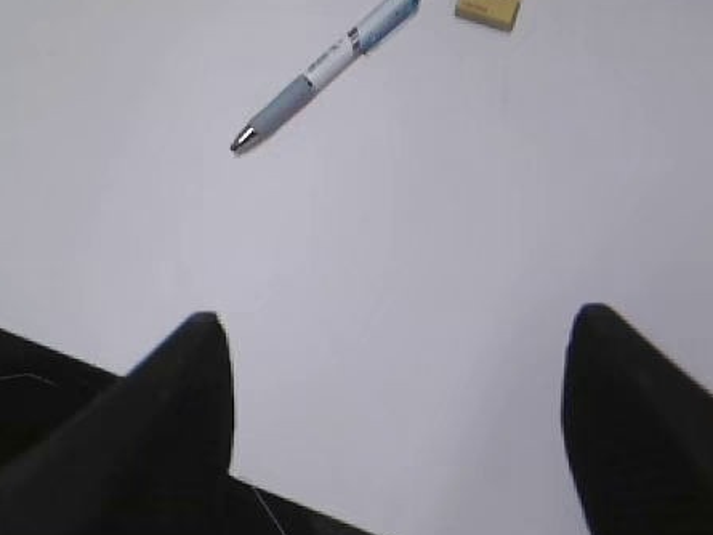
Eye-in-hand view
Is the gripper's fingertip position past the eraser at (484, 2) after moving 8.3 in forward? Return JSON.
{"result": false}
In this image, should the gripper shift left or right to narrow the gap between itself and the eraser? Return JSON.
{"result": "right"}
